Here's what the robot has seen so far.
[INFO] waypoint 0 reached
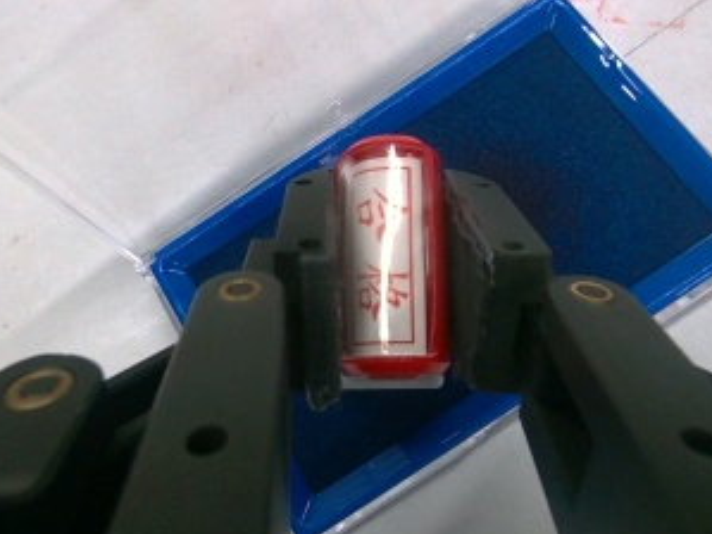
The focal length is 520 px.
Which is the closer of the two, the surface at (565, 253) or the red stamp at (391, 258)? red stamp at (391, 258)
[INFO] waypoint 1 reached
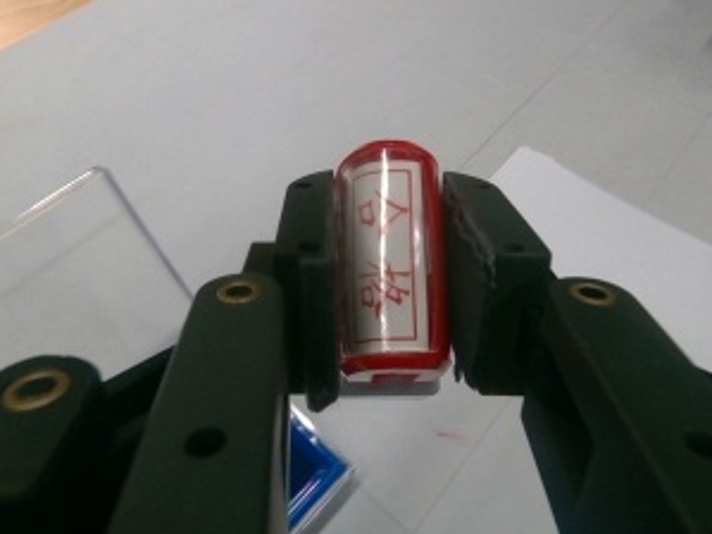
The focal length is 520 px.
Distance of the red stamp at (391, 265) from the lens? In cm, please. 10.2
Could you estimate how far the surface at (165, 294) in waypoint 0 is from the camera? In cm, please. 13.6
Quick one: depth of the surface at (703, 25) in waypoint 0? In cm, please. 14.6
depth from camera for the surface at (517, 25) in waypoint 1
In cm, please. 36.8
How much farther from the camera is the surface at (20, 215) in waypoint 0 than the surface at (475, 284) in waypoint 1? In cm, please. 7.7
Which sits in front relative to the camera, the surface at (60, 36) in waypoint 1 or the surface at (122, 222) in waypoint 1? surface at (122, 222) in waypoint 1
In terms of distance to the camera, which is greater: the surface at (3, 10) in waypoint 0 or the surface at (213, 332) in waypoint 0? surface at (3, 10) in waypoint 0
